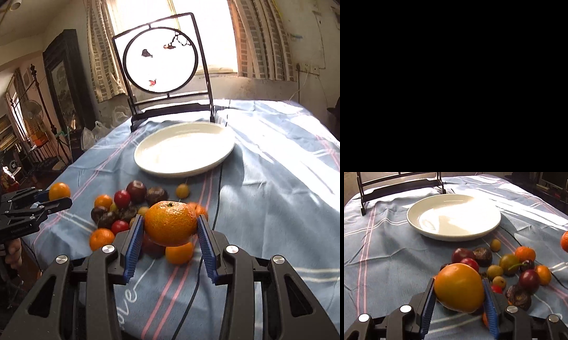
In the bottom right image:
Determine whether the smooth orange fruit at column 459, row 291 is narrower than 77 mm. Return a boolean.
True

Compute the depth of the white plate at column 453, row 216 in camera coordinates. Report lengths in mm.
402

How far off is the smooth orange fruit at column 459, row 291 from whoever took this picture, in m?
0.093

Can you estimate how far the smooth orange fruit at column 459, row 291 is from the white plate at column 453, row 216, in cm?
33.1

